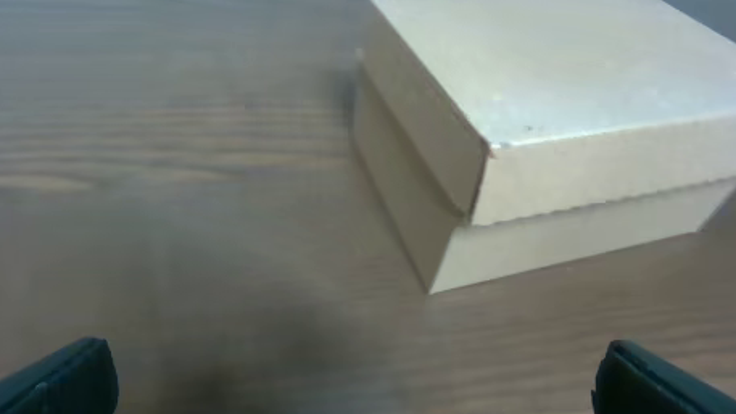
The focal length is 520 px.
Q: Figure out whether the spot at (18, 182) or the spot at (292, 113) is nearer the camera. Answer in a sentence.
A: Of the two, the spot at (292, 113) and the spot at (18, 182), the one nearest the camera is the spot at (18, 182).
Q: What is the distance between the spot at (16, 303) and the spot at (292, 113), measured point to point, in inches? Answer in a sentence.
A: The direct distance between the spot at (16, 303) and the spot at (292, 113) works out to 7.8 inches.
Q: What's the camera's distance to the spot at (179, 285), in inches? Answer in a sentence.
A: The distance between the lens and the spot at (179, 285) is 10.1 inches.
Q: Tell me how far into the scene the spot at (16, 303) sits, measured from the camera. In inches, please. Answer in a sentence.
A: The spot at (16, 303) appears at a camera distance of 9.4 inches.
